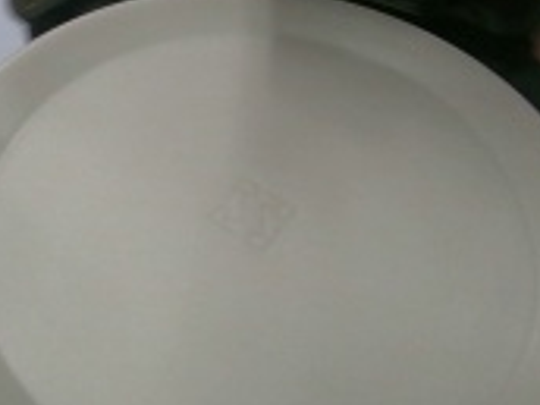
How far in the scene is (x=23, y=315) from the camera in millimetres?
65

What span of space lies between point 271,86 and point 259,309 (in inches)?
1.17

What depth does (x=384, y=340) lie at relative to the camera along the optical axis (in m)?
0.069

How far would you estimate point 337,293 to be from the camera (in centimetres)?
7.1

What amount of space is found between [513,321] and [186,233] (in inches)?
1.35

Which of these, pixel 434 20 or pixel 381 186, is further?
pixel 434 20

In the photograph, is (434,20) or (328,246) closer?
(328,246)

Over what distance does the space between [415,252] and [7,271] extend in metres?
0.043

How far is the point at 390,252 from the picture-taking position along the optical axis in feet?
0.244

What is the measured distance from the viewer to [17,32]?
12.62 inches

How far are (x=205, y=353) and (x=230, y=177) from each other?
21 mm

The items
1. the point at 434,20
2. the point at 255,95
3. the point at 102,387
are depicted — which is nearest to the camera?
the point at 102,387

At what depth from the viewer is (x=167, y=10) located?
0.090 metres

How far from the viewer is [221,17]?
90 millimetres

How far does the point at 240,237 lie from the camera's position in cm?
7.3

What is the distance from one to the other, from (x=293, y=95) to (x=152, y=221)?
0.080 feet

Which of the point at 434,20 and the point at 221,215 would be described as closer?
the point at 221,215

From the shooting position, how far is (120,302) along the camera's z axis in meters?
0.067

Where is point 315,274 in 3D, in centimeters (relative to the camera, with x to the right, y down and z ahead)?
(0.5, 0.8, 7.2)

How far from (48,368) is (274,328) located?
0.073 ft

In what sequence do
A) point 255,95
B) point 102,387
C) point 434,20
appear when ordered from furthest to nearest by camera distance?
point 434,20 → point 255,95 → point 102,387

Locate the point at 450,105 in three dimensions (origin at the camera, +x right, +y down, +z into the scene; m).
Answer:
(0.022, -0.012, 0.086)

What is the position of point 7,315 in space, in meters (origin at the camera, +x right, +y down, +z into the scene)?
(-0.026, 0.011, 0.065)
